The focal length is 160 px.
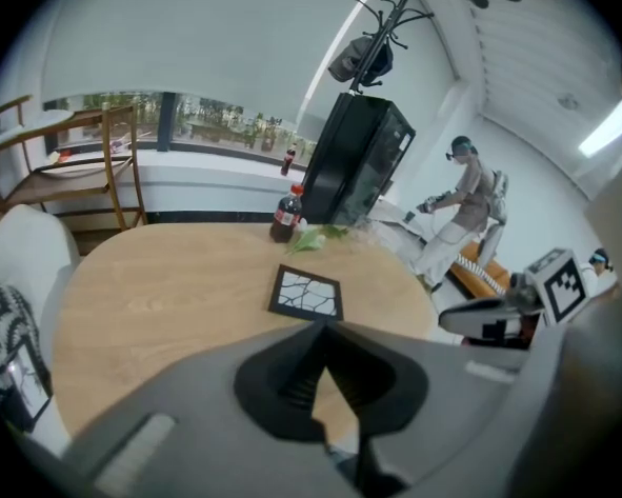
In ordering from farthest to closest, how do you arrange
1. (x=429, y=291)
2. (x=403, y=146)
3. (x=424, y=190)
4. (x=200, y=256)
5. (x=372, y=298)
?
1. (x=424, y=190)
2. (x=429, y=291)
3. (x=403, y=146)
4. (x=372, y=298)
5. (x=200, y=256)

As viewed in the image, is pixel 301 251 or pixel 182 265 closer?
pixel 182 265

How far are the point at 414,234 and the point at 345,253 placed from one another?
2845 mm

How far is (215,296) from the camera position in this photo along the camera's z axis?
0.790ft

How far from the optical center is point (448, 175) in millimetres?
1966

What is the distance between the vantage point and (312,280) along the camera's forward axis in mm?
341

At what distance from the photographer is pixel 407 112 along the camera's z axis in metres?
1.105

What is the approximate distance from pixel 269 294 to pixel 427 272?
5.191 feet

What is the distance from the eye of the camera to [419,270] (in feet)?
4.275

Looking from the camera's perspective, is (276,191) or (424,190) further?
(424,190)

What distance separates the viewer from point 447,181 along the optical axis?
6.581 feet

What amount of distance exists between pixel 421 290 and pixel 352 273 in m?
0.314

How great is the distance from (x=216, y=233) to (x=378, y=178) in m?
0.877

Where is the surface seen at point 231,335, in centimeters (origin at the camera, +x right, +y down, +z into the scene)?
(-11.9, 12.9, 20.9)

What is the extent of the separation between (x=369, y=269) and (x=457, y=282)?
2611 millimetres

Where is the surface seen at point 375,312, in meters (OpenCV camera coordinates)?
(0.152, 0.152, 0.350)

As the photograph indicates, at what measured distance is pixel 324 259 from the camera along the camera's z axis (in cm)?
42.4

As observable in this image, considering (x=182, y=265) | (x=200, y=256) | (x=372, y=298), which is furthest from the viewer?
(x=372, y=298)

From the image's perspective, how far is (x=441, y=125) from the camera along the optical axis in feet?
4.170

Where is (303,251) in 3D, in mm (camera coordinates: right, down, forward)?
(-19, 6, 415)

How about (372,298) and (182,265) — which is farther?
(372,298)

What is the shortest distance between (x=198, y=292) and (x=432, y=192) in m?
3.261

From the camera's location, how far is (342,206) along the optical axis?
2.805 feet
